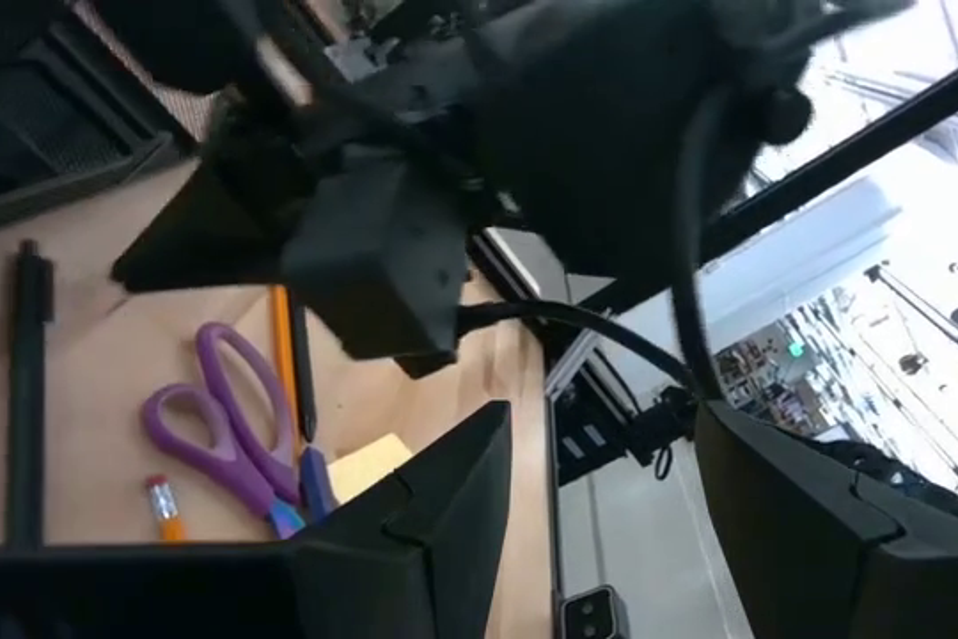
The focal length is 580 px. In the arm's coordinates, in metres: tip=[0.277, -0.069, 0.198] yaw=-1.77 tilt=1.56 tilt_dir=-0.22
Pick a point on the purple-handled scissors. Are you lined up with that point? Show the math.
Purple-handled scissors: at (252, 469)
Going straight down, the gripper lands: below the image
Offset right in the image ~ 0.007 m
Offset up in the image ~ 0.140 m
Image right, in the arm's axes = (cos(yaw), sin(yaw)) = (cos(-1.77), sin(-1.77)) = (-0.198, -0.980)
Image up, in the arm's axes = (-sin(yaw), cos(yaw)) = (0.980, -0.198)
Move = offset right * image right + offset up * image up = 0.007 * (-0.198, -0.980) + 0.140 * (0.980, -0.198) = (0.136, -0.035) m
New position = tip + move = (0.277, -0.069) + (0.136, -0.035) = (0.413, -0.104) m
Distance to move = sqrt(0.136**2 + (-0.035)**2) = 0.140 m
Lined up (within 0.02 m)? 0.140 >= 0.02, so no
